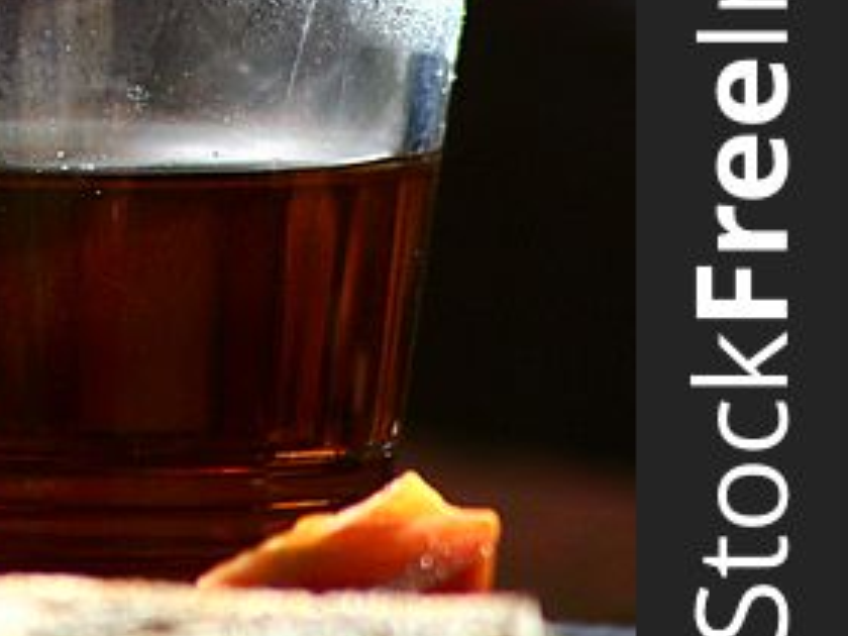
what depth is the dark amber tea at
Use centimeters. Digits only.
46.2
what depth is the glass base at
Use centimeters. Digits only.
46.2
what depth is the orange food piece at
Use centimeters. Digits only.
47.5
what depth is the clear glass tumbler at
Use centimeters. Digits only.
46.0
